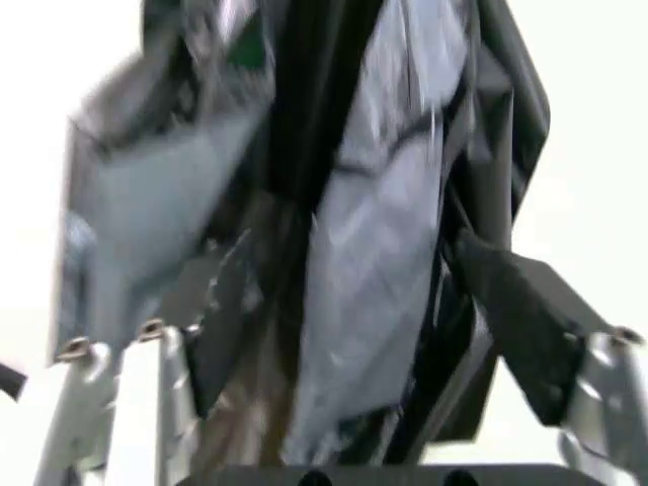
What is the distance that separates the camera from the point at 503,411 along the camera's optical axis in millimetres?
309

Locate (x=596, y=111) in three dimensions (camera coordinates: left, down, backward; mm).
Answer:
(-205, -74, -242)

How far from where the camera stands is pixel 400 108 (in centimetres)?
13.2

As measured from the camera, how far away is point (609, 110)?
240mm

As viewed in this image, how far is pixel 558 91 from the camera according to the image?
0.799ft

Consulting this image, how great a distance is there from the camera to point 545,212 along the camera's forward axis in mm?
264

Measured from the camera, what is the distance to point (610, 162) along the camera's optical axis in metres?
0.248

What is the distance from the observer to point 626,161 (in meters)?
0.245

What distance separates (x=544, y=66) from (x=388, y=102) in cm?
18.5

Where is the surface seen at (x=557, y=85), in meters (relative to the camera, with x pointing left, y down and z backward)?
(-0.177, -0.089, -0.243)

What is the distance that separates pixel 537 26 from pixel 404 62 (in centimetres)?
17.3

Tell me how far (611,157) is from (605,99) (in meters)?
0.033

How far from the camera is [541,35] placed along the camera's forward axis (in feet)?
0.781

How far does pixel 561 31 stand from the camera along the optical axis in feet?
0.771

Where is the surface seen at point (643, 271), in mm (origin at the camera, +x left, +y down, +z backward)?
(-257, 16, -260)

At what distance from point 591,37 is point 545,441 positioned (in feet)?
0.862
